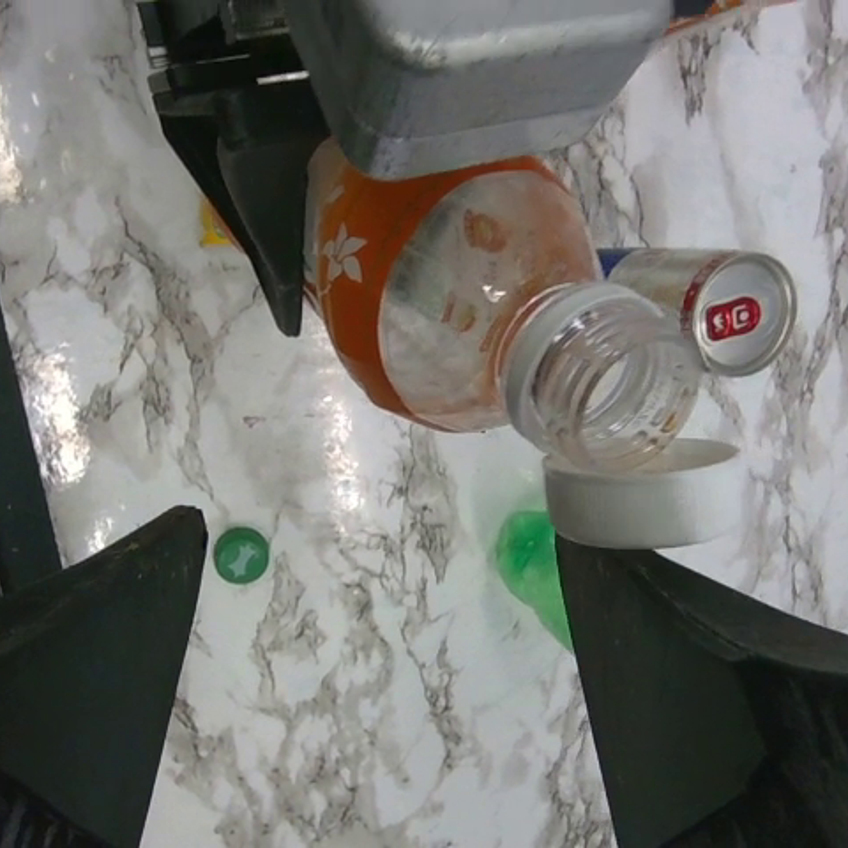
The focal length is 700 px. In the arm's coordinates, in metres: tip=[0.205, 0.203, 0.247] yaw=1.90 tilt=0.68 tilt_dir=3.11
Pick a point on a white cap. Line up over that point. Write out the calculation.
White cap: pixel (681, 499)
Going straight down, the gripper lands at: (271, 364)
Gap right in the image: about 0.035 m
Gap up in the image: about 0.019 m, after correcting for the viewing angle (in raw pixels, the point is below the landing spot)
Image right, in the arm's axes = (cos(yaw), sin(yaw)) = (cos(1.90), sin(1.90)) = (-0.323, 0.946)
Image up, in the arm's axes = (-sin(yaw), cos(yaw)) = (-0.946, -0.323)
Move = gap right * image right + gap up * image up = 0.035 * (-0.323, 0.946) + 0.019 * (-0.946, -0.323) = (-0.029, 0.027) m
Target = tip + move = (0.205, 0.203) + (-0.029, 0.027) = (0.176, 0.230) m
Distance to move = sqrt((-0.029)^2 + 0.027^2) = 0.040 m
Lined up before the move (within 0.02 m)? 0.040 >= 0.02, so no
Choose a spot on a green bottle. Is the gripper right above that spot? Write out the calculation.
Green bottle: pixel (525, 548)
Going straight down, the gripper lands at: (271, 364)
Gap right in the image: about 0.138 m
Gap up in the image: about -0.112 m
Image right, in the arm's axes = (cos(yaw), sin(yaw)) = (cos(1.90), sin(1.90)) = (-0.323, 0.946)
Image up, in the arm's axes = (-sin(yaw), cos(yaw)) = (-0.946, -0.323)
Move = gap right * image right + gap up * image up = 0.138 * (-0.323, 0.946) + (-0.112) * (-0.946, -0.323) = (0.061, 0.167) m
Target = tip + move = (0.205, 0.203) + (0.061, 0.167) = (0.266, 0.370) m
Distance to move = sqrt(0.061^2 + 0.167^2) = 0.178 m
Lined up (within 0.02 m)? 0.178 >= 0.02, so no
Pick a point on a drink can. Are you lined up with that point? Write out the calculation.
Drink can: pixel (732, 299)
Going straight down, the gripper lands at: (271, 364)
Gap right in the image: about 0.174 m
Gap up in the image: about 0.037 m
Image right, in the arm's axes = (cos(yaw), sin(yaw)) = (cos(1.90), sin(1.90)) = (-0.323, 0.946)
Image up, in the arm's axes = (-sin(yaw), cos(yaw)) = (-0.946, -0.323)
Move = gap right * image right + gap up * image up = 0.174 * (-0.323, 0.946) + 0.037 * (-0.946, -0.323) = (-0.091, 0.153) m
Target = tip + move = (0.205, 0.203) + (-0.091, 0.153) = (0.114, 0.356) m
Distance to move = sqrt((-0.091)^2 + 0.153^2) = 0.178 m
Lined up (within 0.02 m)? 0.178 >= 0.02, so no
